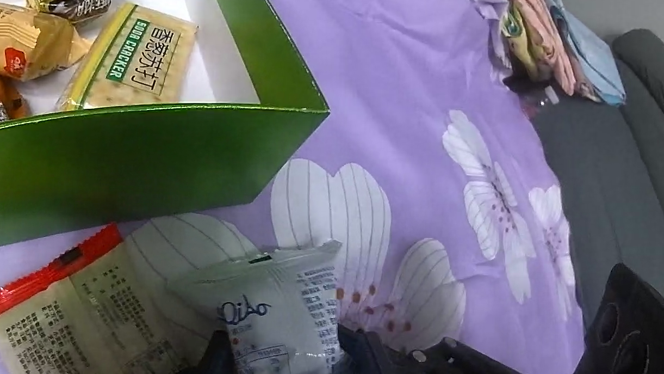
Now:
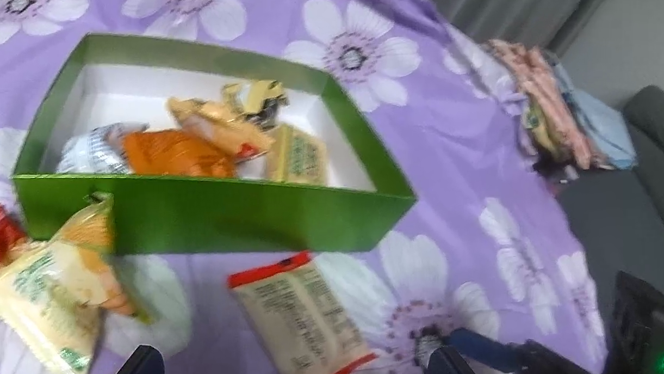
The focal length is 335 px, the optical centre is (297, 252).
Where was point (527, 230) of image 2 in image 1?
[497, 154]
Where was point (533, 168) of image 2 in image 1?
[504, 82]
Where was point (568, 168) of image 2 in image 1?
[549, 89]
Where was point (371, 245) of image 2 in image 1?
[253, 193]
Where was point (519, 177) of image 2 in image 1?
[488, 90]
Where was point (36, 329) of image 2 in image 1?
out of view
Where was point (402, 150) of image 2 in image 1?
[333, 39]
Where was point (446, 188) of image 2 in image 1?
[396, 93]
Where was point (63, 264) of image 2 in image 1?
out of view
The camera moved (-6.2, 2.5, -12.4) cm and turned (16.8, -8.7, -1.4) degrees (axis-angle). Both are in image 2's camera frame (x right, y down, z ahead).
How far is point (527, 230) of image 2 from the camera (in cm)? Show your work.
Same point in image 1: (497, 154)
Lens distortion: too large to triangulate
Estimated depth ≈ 54.1 cm
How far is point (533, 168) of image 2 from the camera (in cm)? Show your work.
Same point in image 1: (504, 82)
Lens distortion: too large to triangulate
Estimated depth ≈ 69.1 cm
